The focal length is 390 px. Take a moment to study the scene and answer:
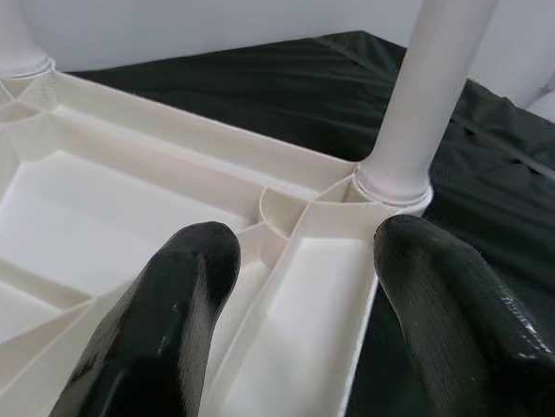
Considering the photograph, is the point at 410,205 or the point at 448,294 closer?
the point at 448,294

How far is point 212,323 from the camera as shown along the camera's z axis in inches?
3.14

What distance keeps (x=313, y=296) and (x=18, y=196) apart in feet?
0.597

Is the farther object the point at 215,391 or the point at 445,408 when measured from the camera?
the point at 215,391

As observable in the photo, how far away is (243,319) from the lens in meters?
0.176

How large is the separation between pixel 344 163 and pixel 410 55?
67 millimetres

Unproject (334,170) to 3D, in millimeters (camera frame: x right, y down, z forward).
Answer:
(34, -23, 231)

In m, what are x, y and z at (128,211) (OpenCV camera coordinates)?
(-0.087, 0.002, 0.224)

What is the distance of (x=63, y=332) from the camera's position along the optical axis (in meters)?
0.156

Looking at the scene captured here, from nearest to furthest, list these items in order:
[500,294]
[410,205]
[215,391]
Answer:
[500,294], [215,391], [410,205]

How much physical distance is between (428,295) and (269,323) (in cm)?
11.4

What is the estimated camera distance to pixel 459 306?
64mm

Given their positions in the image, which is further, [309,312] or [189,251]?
[309,312]

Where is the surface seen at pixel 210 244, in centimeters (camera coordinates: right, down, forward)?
(-1.5, 0.8, 8.3)

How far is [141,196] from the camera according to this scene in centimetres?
23.4

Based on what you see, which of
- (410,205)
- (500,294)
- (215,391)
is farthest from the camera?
(410,205)

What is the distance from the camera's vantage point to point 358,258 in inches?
7.93

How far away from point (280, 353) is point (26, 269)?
12.4cm

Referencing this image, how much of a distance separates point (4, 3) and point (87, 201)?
0.160 m

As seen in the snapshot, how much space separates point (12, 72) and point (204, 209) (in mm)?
192

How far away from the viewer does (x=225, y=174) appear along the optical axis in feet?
0.740

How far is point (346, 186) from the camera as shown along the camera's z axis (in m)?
0.229

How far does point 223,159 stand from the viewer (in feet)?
0.823
